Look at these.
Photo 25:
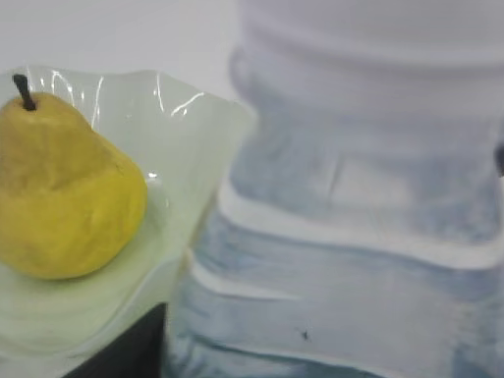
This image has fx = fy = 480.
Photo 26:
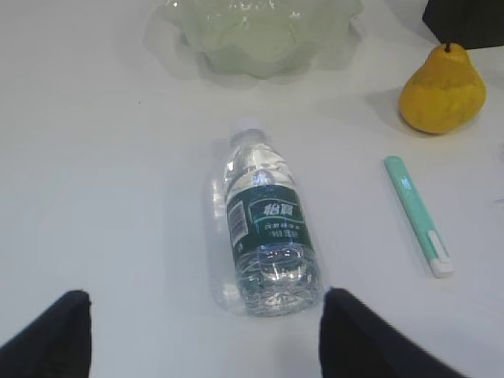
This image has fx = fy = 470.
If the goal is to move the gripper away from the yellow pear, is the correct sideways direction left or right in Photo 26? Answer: Left
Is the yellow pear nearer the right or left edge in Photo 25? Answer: Left
